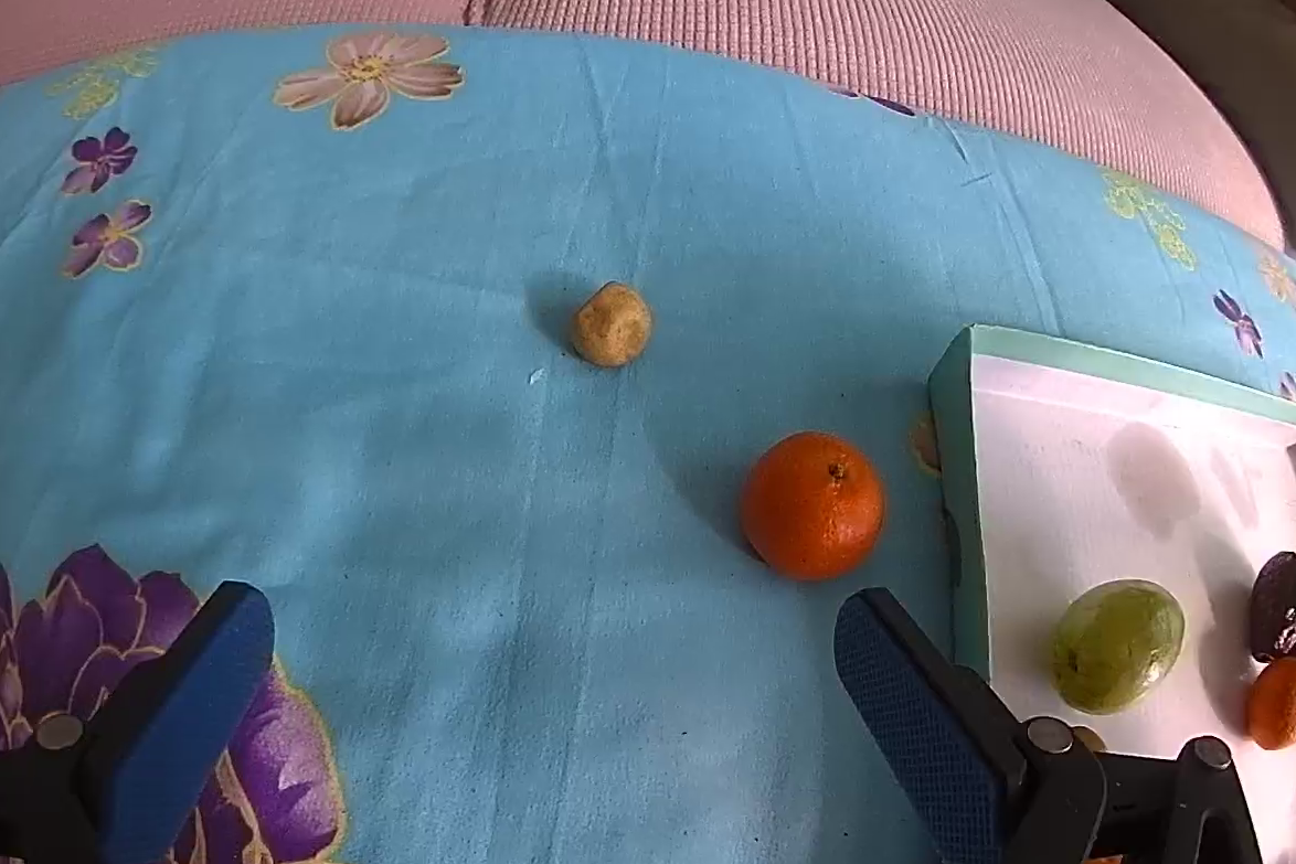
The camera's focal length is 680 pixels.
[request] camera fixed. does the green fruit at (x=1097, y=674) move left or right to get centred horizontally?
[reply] left
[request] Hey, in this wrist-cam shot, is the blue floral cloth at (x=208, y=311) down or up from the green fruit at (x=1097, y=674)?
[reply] up
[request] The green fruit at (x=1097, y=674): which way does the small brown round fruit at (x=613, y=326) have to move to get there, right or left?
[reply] right
